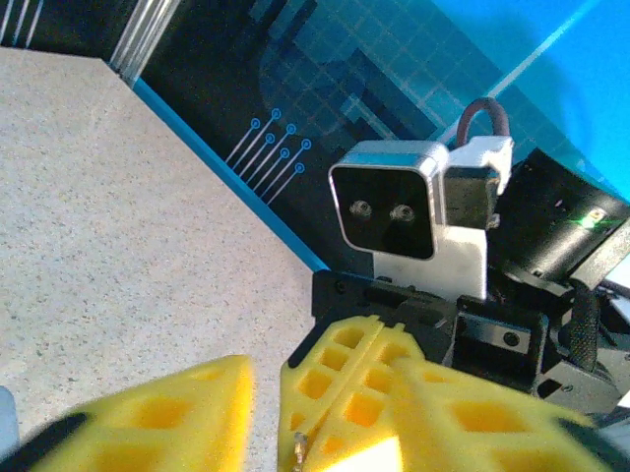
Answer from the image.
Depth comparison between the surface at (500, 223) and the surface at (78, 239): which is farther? The surface at (78, 239).
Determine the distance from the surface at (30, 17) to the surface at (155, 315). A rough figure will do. 466 mm.
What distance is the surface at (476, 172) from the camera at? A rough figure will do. 135 mm.
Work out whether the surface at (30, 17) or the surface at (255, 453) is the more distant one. The surface at (30, 17).
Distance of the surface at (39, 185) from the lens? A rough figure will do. 401 mm.
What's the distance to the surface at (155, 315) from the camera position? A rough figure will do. 391 mm.
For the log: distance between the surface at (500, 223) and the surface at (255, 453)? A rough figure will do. 309 mm.
